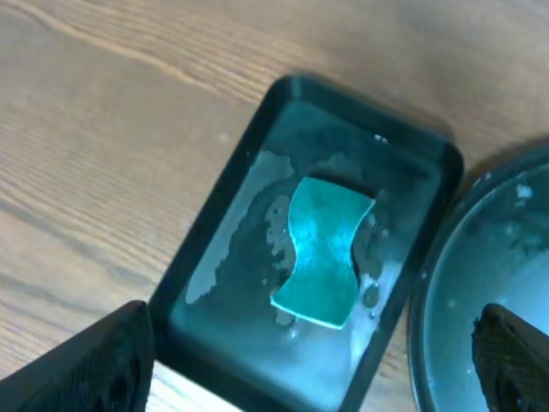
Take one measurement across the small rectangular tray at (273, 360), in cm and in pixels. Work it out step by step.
Actual size ≈ 19.9 cm
Edge pixels: (202, 209), (405, 300)
Size in the image = √((405 − 202)² + (300 − 209)²) = 222 px
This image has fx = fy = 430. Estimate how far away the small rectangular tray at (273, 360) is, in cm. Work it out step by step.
Depth = focal length × actual size / size in the image = 430 × 19.9 / 222 = 38.5 cm
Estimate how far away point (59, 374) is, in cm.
6.3
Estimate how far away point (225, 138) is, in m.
0.427
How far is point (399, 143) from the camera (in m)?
0.414
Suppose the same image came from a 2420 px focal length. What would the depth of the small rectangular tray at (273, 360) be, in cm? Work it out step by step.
Depth = focal length × actual size / size in the image = 2420 × 19.9 / 222 = 216.9 cm
